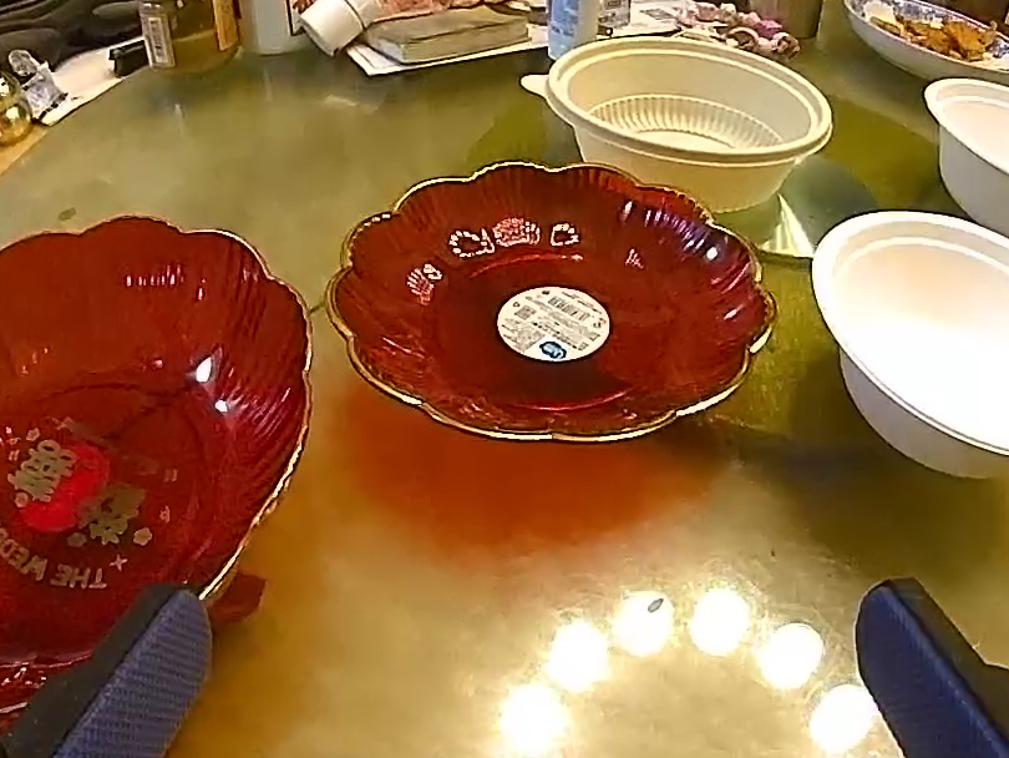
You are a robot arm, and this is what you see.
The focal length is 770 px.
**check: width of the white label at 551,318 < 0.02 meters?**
no

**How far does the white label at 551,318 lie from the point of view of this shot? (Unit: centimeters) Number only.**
30.1

